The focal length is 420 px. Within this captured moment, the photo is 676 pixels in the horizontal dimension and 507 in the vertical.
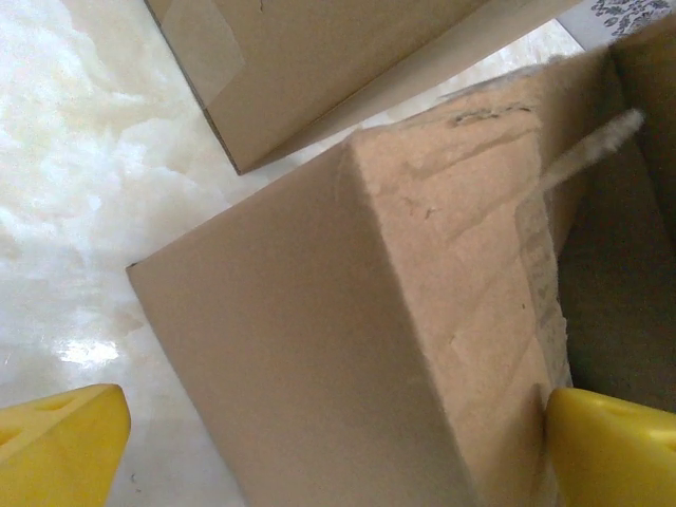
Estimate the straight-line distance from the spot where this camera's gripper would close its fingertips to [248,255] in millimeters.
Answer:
40

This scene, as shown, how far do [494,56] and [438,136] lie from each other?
16.30 inches

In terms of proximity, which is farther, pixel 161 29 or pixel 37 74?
pixel 161 29

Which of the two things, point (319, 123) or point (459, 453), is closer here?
point (459, 453)

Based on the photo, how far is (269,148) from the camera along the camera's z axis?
0.650 ft

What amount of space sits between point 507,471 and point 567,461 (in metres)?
0.014

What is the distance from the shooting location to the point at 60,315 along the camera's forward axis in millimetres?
172

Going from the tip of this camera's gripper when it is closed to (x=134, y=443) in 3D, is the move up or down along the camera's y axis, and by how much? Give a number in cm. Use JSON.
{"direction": "down", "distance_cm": 4.8}

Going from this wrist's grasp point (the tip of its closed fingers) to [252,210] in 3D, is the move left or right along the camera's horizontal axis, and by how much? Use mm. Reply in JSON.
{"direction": "left", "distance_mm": 17}

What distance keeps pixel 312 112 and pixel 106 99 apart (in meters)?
0.104

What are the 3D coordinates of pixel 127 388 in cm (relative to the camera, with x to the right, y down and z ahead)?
(-9.1, 5.8, 18.3)

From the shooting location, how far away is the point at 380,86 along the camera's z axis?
16.2cm

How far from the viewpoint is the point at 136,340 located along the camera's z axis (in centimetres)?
18.8

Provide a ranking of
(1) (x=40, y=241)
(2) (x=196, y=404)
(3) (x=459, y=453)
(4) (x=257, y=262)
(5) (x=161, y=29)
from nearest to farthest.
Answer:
(3) (x=459, y=453)
(4) (x=257, y=262)
(1) (x=40, y=241)
(2) (x=196, y=404)
(5) (x=161, y=29)

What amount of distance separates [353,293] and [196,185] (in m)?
0.165

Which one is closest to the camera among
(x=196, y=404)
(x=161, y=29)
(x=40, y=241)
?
(x=40, y=241)

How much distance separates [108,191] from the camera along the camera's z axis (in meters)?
0.190

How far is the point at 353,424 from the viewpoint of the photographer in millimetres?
93

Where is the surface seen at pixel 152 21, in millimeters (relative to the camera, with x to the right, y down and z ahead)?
(-92, -122, 213)

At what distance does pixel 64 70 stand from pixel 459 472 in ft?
0.721

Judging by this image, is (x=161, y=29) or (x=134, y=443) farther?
(x=161, y=29)

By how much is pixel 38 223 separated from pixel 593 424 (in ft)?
0.661

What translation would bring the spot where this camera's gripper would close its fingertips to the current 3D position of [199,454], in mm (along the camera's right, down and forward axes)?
(-64, 60, 103)

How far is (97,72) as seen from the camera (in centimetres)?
19.4

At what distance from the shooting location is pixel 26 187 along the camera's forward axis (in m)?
0.171

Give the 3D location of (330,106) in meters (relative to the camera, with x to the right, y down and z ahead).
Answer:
(0.000, -0.058, 0.160)

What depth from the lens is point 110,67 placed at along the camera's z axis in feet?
0.648
